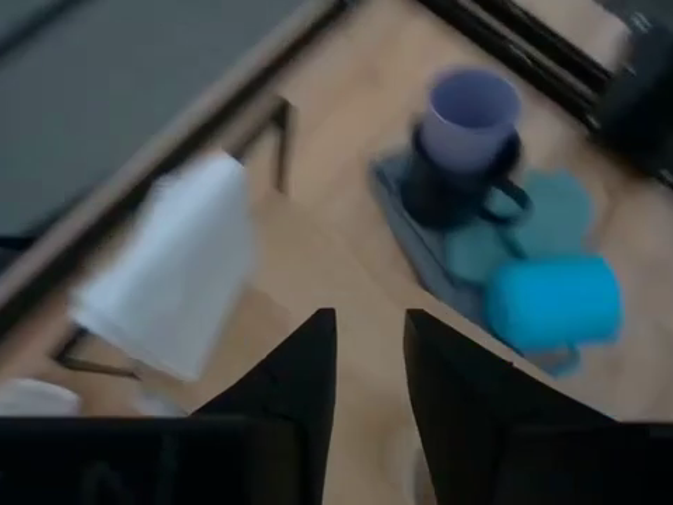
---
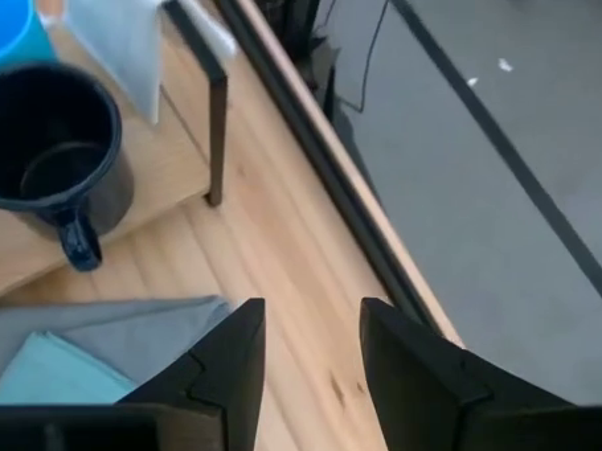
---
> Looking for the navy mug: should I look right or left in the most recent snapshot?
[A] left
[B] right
A
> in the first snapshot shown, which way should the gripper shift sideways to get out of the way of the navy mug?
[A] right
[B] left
B
